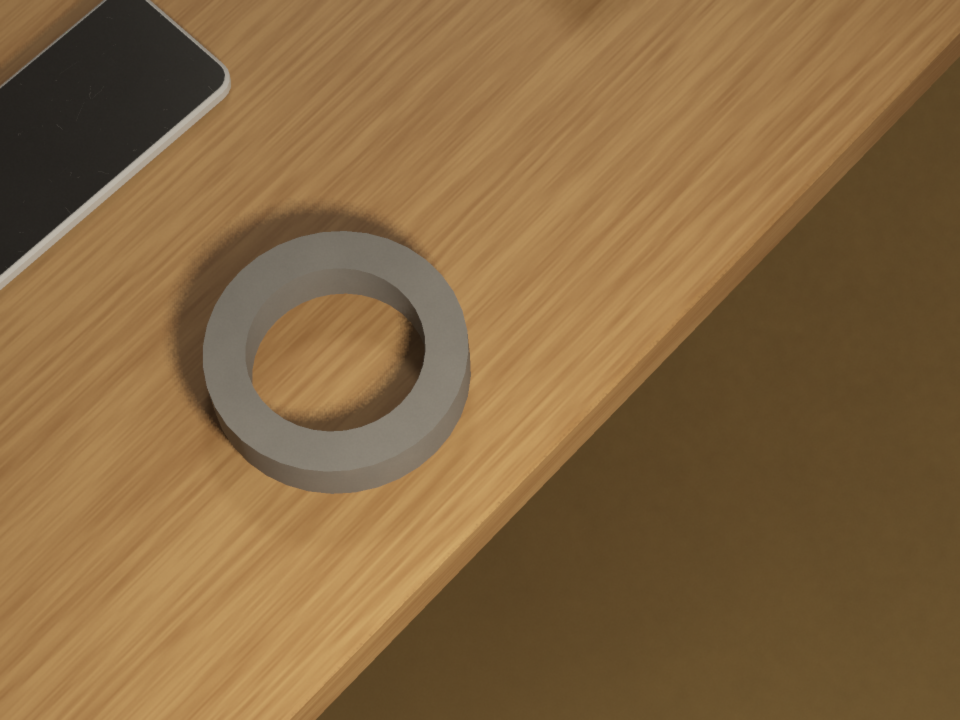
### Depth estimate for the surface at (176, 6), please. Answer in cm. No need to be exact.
122 cm

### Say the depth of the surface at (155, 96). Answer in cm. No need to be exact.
119 cm

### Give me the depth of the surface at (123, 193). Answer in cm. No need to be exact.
118 cm

